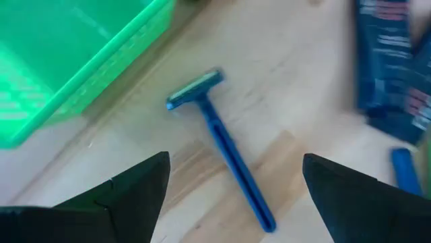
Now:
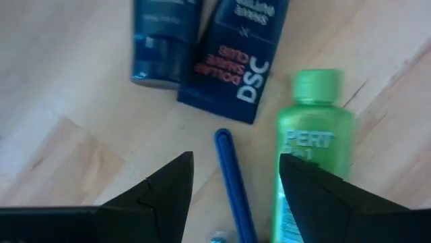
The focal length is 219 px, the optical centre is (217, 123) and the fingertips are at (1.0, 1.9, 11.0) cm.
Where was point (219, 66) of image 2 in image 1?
[408, 102]
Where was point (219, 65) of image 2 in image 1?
[406, 100]
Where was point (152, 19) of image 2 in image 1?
[400, 68]
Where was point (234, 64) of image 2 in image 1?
[417, 101]
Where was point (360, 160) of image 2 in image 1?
out of view
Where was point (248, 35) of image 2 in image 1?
out of view
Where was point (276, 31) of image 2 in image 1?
out of view
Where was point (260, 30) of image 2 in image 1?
out of view
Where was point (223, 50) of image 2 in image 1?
[411, 91]
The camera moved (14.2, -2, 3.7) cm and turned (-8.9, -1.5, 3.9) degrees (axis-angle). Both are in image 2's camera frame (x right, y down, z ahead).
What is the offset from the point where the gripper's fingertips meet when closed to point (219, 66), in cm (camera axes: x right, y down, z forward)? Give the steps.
Same point in image 1: (408, 102)
Lens distortion: small
Corrected for the turn = (408, 102) rotated by (8.9, 1.5, -3.9) degrees = (422, 52)
Shift in x = 422 - 219 = 203 px
Pixels from centre = 422 - 217 = 205 px
Depth = (focal length * move right - pixels from centre * move ahead) / shift = (219 * 14.2 - 205 * 3.7) / 203 = (3109.8 - 758.5) / 203 = 2351.3 / 203 = 11.6 cm
Right of the camera = (x - centre x) * depth / focal length = (219 - 217) * 11.6 / 219 = 0.1 cm
Down from the camera = (y - centre y) * depth / focal length = (66 - 123) * 11.6 / 219 = -3.0 cm
Offset = (right, down, depth) - fingertips = (0.1, -3.0, 11.6) - (1.0, 1.9, 11.0) = (-0.9, -4.9, 0.6) cm
Between the fingers? no
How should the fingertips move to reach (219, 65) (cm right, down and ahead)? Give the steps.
Same point in image 1: (406, 100)
Lens distortion: small
Corrected for the turn = (406, 100) rotated by (8.9, 1.5, -3.9) degrees = (420, 50)
Shift in x = 420 - 219 = 201 px
Pixels from centre = 420 - 217 = 203 px
Depth = (focal length * move right - pixels from centre * move ahead) / shift = (219 * 14.2 - 203 * 3.7) / 201 = (3109.8 - 751.1) / 201 = 2358.7 / 201 = 11.7 cm
Right of the camera = (x - centre x) * depth / focal length = (219 - 217) * 11.7 / 219 = 0.1 cm
Down from the camera = (y - centre y) * depth / focal length = (65 - 123) * 11.7 / 219 = -3.1 cm
Offset = (right, down, depth) - fingertips = (0.1, -3.1, 11.7) - (1.0, 1.9, 11.0) = (-0.9, -5.0, 0.7) cm
Between the fingers? no
